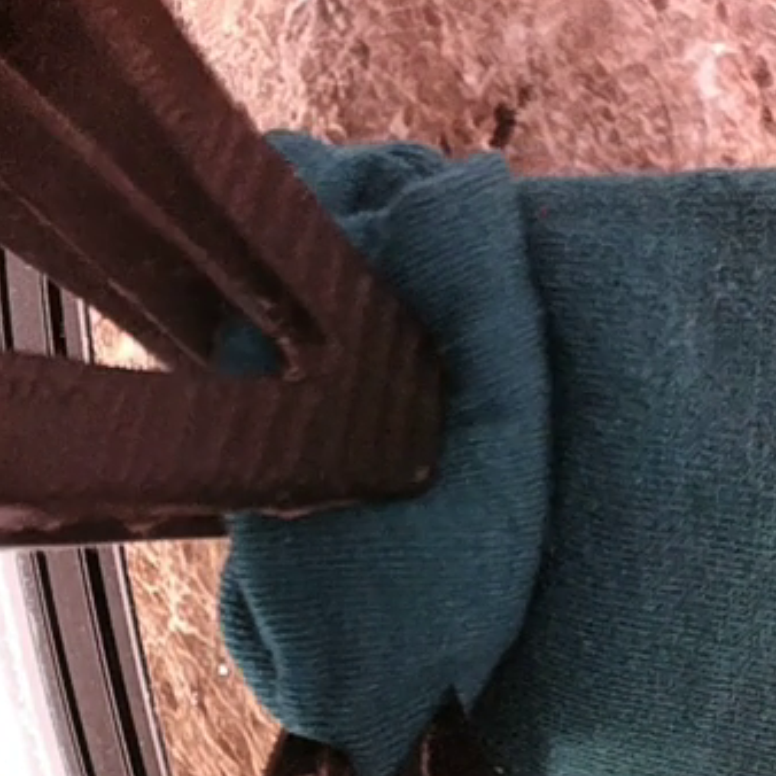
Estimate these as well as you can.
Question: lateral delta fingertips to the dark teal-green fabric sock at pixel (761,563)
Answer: From here, 3.4cm right.

